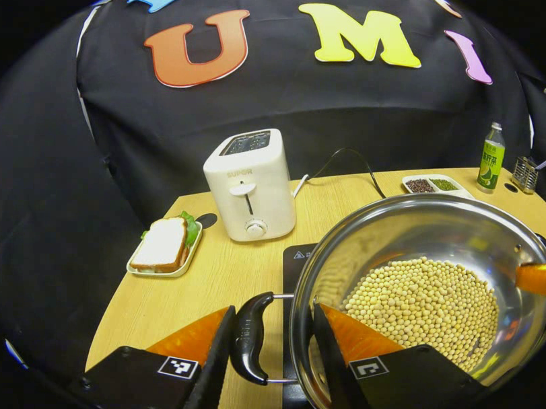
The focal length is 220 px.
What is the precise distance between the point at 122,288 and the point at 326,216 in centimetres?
40.8

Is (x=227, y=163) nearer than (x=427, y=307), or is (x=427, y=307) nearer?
(x=427, y=307)

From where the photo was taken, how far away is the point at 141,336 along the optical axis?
20.7 centimetres

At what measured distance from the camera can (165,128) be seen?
0.494 meters

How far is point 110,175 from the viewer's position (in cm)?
51.0

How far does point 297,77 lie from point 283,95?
68 mm

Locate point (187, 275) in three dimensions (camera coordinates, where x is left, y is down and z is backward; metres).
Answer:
(0.138, 0.126, -0.308)

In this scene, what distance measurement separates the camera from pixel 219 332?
9.9 centimetres

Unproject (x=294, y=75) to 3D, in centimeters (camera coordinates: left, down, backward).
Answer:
(-5.0, -37.2, -44.8)

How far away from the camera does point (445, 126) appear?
1.537ft

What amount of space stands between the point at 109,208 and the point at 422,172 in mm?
886

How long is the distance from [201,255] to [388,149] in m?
0.558

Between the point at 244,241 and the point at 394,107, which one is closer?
the point at 244,241

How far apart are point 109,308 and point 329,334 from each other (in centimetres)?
37.8

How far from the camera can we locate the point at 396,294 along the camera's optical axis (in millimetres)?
168

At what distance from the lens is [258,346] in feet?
0.333

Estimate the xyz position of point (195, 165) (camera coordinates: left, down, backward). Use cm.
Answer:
(21.0, -12.4, -55.1)

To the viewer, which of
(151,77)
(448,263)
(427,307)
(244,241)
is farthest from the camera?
(151,77)

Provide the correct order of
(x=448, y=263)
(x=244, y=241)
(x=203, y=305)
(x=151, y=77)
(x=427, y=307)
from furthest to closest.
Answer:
(x=151, y=77), (x=244, y=241), (x=203, y=305), (x=448, y=263), (x=427, y=307)

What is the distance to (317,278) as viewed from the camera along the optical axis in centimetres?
14.5

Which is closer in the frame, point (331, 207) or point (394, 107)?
point (331, 207)

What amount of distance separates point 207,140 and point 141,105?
238 mm

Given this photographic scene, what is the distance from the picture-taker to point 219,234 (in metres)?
0.389
